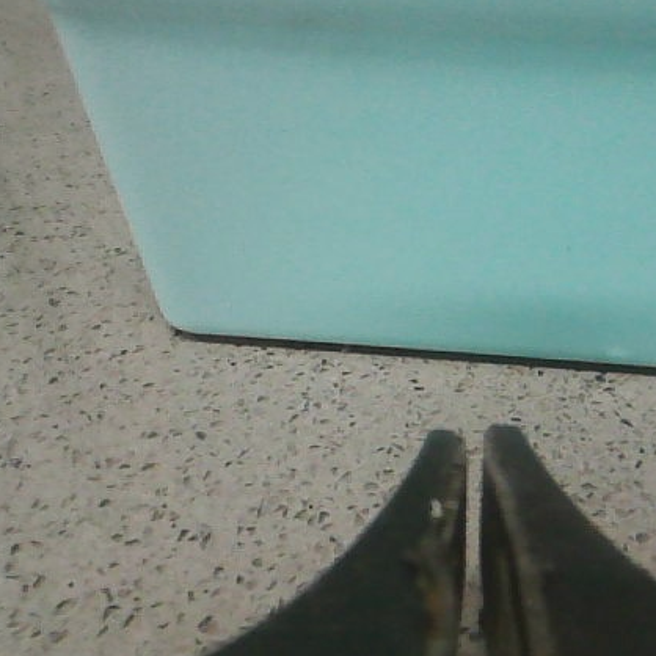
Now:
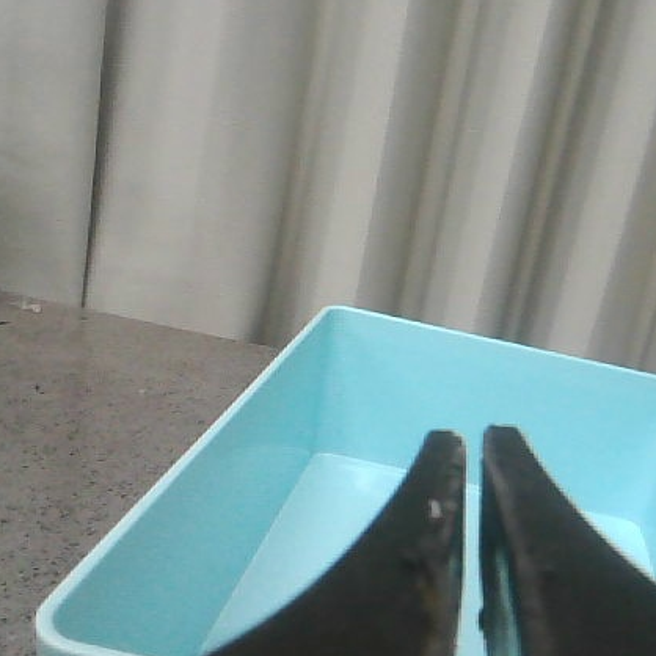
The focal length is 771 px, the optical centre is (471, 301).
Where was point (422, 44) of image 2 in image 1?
out of view
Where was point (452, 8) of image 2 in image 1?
out of view
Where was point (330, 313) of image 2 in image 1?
out of view
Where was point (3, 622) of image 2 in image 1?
[65, 158]
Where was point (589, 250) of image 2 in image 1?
out of view
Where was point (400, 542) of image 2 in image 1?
on the gripper
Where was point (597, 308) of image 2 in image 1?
out of view
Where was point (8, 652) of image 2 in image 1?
[75, 176]
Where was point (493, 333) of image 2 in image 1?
out of view
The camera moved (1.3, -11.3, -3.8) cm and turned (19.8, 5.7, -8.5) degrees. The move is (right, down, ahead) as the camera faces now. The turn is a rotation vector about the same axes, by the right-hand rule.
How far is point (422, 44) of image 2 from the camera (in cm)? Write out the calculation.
Same point in image 1: out of view, so can't triangulate
Estimated depth ≈ 64.1 cm
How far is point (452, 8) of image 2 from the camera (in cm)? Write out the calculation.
Same point in image 1: out of view, so can't triangulate
Estimated depth ≈ 65.3 cm
